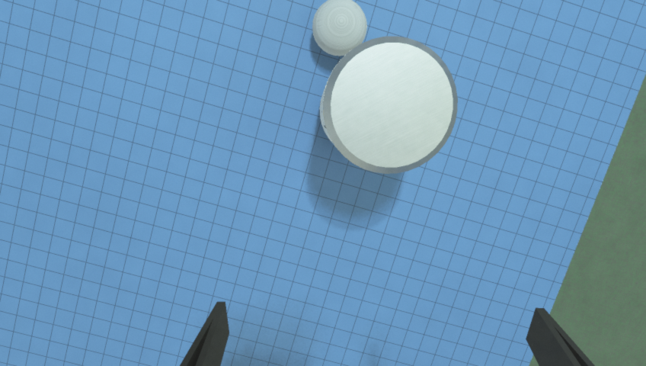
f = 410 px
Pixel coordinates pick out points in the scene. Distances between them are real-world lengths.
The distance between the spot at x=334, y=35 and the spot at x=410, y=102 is 9.5 cm.
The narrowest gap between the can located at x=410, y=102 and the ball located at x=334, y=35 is 0.7 cm.
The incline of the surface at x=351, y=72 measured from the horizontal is 0°.
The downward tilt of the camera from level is 81°.
